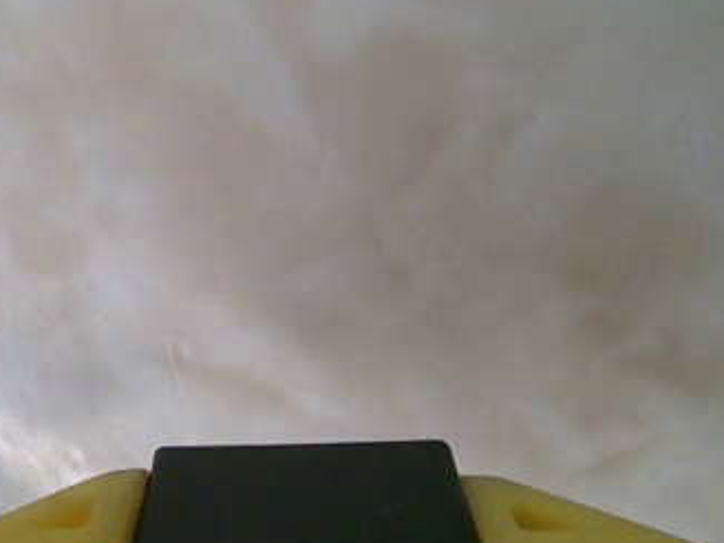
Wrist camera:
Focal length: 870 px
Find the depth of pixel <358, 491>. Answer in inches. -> 3.2
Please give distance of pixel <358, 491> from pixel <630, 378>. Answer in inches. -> 3.1
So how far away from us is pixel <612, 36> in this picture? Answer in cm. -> 13.4
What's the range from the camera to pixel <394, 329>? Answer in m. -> 0.142
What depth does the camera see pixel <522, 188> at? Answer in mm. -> 138
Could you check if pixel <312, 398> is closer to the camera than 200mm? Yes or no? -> yes
